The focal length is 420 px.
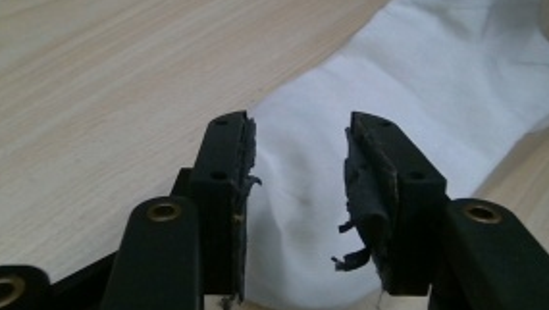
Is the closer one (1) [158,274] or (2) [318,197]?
(1) [158,274]

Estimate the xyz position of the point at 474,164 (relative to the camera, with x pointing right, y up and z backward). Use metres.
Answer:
(0.079, -0.004, -0.167)

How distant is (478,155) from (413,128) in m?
0.028

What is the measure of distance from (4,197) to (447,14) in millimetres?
199

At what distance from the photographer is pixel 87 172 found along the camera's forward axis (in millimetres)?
147

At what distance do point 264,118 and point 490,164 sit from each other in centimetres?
9.1

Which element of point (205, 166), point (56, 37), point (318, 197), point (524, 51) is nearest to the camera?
point (205, 166)

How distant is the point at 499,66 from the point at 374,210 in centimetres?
14.7

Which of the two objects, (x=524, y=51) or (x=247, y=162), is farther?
(x=524, y=51)

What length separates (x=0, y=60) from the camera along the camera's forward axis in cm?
16.4

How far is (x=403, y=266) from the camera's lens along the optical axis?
0.079 metres

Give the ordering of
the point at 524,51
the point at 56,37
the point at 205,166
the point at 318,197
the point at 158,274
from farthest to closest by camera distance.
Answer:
the point at 524,51 > the point at 56,37 > the point at 318,197 > the point at 205,166 > the point at 158,274

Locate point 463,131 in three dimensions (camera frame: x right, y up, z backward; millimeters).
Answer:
(78, 10, -174)

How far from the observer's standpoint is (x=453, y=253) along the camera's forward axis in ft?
0.225

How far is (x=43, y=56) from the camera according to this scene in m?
0.169

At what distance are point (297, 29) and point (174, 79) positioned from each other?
0.219 feet

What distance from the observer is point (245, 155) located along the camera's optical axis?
9.4cm

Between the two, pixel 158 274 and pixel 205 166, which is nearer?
pixel 158 274

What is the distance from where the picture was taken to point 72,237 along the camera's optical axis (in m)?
0.136

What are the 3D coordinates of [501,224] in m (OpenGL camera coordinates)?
(0.037, -0.011, -0.069)

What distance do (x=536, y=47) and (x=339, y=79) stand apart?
0.099 metres

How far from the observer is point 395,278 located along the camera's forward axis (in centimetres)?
8.0

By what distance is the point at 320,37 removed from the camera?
0.659 feet
